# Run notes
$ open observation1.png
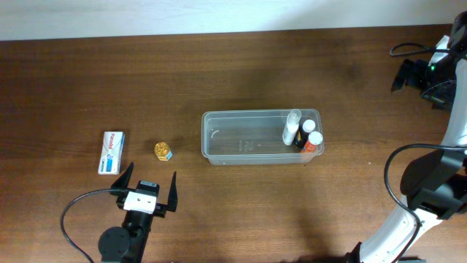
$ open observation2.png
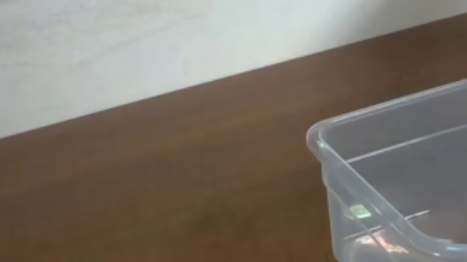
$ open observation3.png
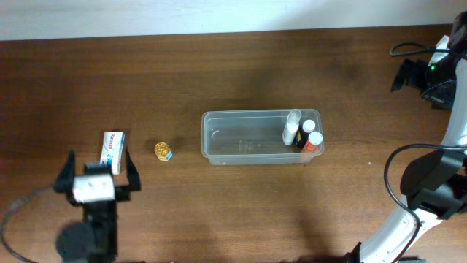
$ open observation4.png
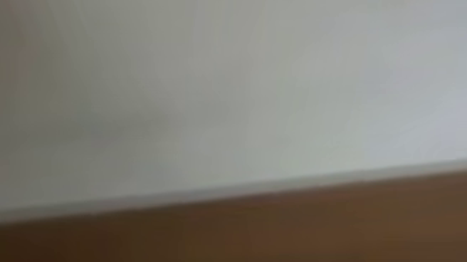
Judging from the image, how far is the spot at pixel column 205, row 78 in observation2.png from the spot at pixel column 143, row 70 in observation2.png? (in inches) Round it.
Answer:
3 inches
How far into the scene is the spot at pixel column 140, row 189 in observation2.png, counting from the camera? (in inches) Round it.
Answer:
17 inches
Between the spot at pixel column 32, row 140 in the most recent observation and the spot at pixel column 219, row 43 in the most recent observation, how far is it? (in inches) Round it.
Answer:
12 inches
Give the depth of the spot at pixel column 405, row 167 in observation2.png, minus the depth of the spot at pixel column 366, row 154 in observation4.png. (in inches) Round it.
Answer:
-13 inches
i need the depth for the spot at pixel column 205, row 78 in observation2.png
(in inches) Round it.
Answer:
25 inches
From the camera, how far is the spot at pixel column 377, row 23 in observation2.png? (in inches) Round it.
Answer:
27 inches
